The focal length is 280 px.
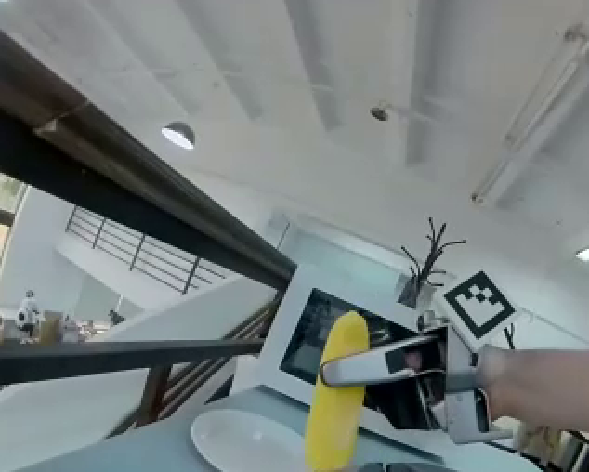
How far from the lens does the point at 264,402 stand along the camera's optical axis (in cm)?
43.1

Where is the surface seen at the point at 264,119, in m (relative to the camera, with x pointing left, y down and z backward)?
(0.591, -2.133, -5.485)

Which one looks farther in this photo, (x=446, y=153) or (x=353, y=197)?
(x=353, y=197)

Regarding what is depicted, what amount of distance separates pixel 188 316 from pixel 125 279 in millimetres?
3573

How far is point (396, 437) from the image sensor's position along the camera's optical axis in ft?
1.235

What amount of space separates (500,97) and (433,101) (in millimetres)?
800

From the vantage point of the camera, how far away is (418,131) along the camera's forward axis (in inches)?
144.46

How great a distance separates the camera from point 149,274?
5221 mm

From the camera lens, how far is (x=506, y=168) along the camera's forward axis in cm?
280.5

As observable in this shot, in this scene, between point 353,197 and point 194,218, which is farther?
point 353,197

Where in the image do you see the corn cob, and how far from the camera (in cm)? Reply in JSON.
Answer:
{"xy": [333, 398], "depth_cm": 22.1}

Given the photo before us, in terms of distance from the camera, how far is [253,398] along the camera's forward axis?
431 millimetres

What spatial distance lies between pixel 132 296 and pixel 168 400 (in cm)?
338.4

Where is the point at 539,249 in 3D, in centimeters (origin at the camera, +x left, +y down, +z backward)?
(-359.9, -4.8, -326.2)

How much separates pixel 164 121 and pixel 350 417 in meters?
7.301

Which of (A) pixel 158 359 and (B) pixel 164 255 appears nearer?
(A) pixel 158 359

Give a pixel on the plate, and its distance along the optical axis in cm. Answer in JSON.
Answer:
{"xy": [248, 448], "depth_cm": 25.9}

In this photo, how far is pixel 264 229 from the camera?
16.307 feet

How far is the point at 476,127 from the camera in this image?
9.708 feet
